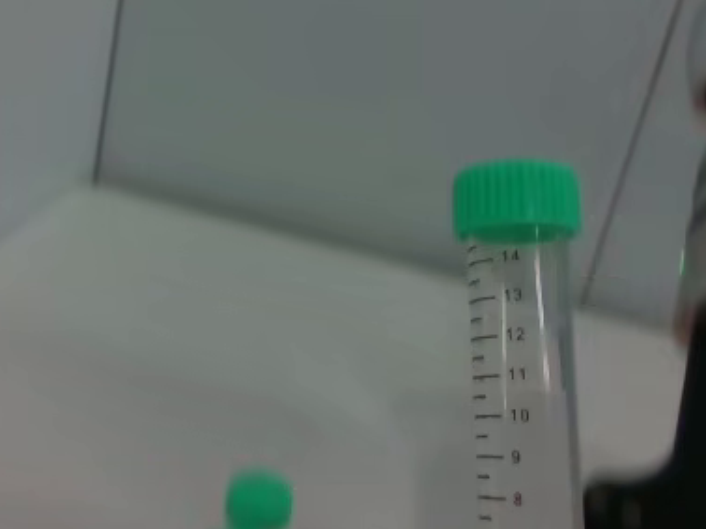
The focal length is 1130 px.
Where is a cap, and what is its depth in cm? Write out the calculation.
Position in the image: (256, 494)
Opposite edges: (226, 502), (292, 502)
Apparent span = 292 - 226 = 66 px
Actual span ≈ 2.0 cm
Depth = focal length · actual span / apparent span = 1130 · 2.0 / 66 = 34.2 cm
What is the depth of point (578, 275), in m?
0.832
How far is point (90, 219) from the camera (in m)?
0.809
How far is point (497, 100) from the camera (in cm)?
79.8
